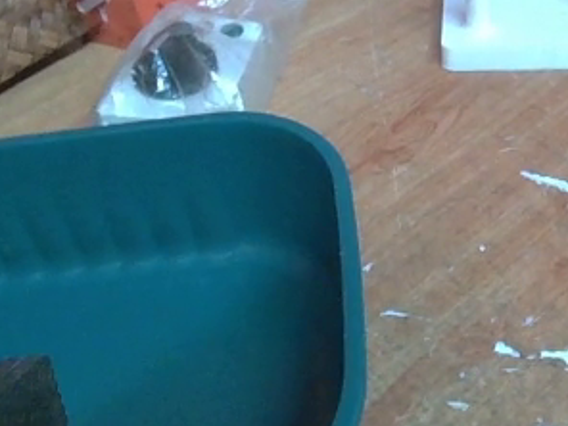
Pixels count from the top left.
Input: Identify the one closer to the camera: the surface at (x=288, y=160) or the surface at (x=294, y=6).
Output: the surface at (x=288, y=160)
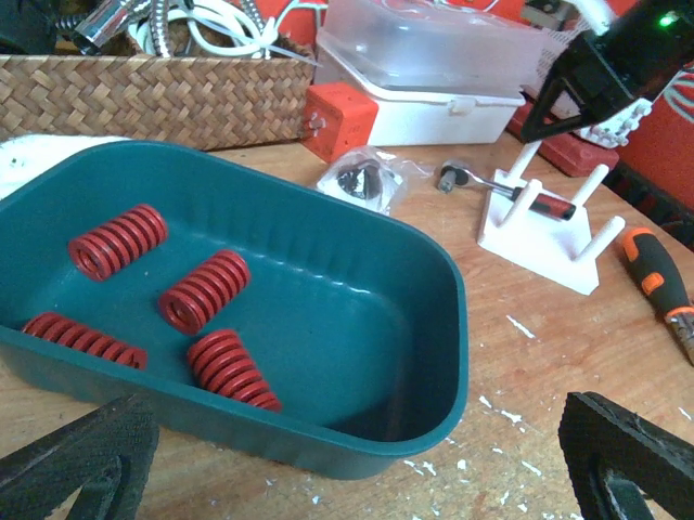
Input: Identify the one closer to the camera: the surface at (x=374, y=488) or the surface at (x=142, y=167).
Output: the surface at (x=374, y=488)
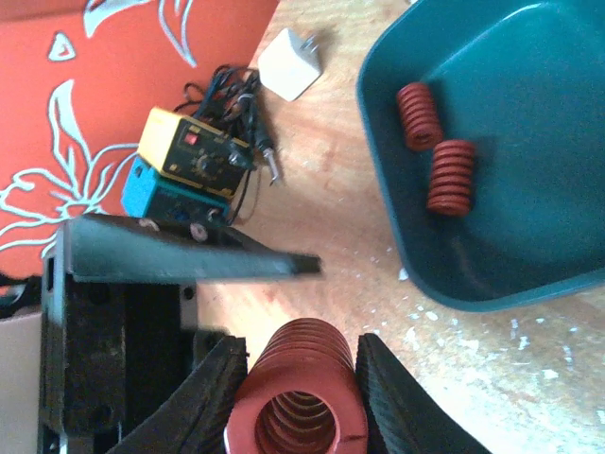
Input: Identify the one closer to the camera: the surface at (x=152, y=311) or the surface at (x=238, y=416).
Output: the surface at (x=238, y=416)
